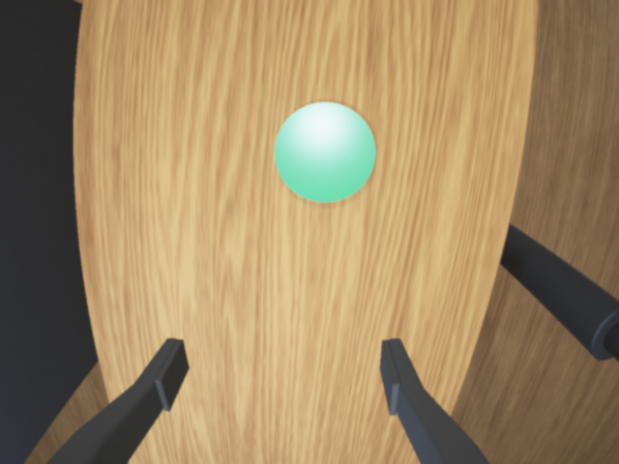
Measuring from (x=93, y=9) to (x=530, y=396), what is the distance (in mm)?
1984

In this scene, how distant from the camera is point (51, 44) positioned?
54.7 cm

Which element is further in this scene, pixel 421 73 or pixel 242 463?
pixel 242 463

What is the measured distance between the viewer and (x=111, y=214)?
1.357ft

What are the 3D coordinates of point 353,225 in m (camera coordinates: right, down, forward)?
(0.046, -0.007, 0.411)

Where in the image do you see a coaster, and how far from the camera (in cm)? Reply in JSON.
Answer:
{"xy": [325, 152], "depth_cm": 38.4}

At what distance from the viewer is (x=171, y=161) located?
0.394 metres

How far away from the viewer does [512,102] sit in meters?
0.364

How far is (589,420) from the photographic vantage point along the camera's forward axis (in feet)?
5.125

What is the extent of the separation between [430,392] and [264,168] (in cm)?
36.2

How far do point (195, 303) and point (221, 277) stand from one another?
4.9 centimetres

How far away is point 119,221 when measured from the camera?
416mm

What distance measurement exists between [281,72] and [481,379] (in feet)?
5.033

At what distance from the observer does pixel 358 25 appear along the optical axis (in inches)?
13.67

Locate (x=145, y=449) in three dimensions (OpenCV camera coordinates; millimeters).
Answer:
(-273, 358, 536)

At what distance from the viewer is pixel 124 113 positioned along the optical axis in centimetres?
37.8

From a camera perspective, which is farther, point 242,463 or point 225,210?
point 242,463
